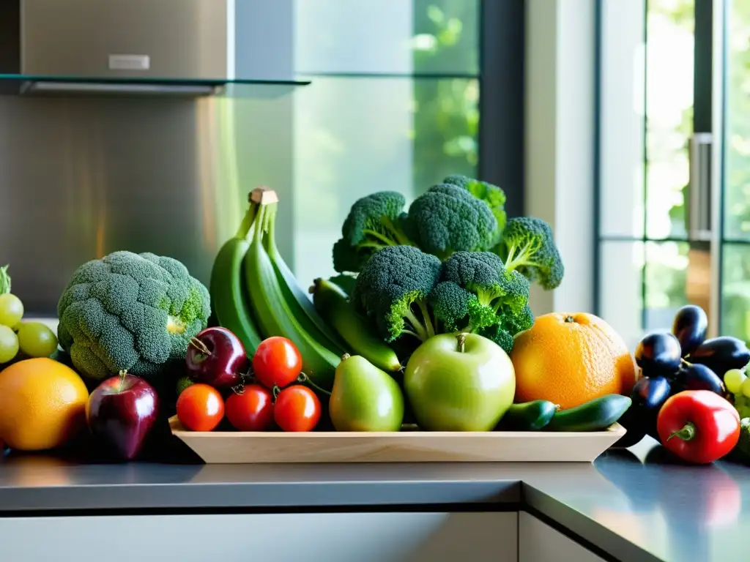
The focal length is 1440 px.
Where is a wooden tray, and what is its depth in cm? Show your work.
Position in the image: (398, 446)
Edge pixels: (173, 431), (623, 435)
Size in pixels = √((623 - 173)² + (435 - 431)²) = 450 px
Actual size ≈ 32.5 cm
Depth = focal length × actual size / size in pixels = 1440 × 32.5 / 450 = 104.0 cm
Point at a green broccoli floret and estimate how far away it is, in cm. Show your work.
Position in the image: (130, 313)
Edge pixels: (58, 333), (208, 293)
Size in pixels = √((208 - 58)² + (333 - 293)²) = 155 px
Actual size ≈ 11.9 cm
Depth = focal length × actual size / size in pixels = 1440 × 11.9 / 155 = 110.6 cm
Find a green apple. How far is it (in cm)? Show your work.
Position in the image: (459, 383)
Edge pixels: (403, 383), (514, 383)
Size in pixels = 514 - 403 = 111 px
Actual size ≈ 8.2 cm
Depth = focal length × actual size / size in pixels = 1440 × 8.2 / 111 = 106.4 cm
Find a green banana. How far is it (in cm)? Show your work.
Position in the image: (275, 300)
Edge pixels: (253, 192), (324, 389)
Size in pixels = √((324 - 253)² + (389 - 192)²) = 209 px
Actual size ≈ 17.2 cm
Depth = focal length × actual size / size in pixels = 1440 × 17.2 / 209 = 118.5 cm
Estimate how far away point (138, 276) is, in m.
1.121
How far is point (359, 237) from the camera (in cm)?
122.9
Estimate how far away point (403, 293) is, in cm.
109.8
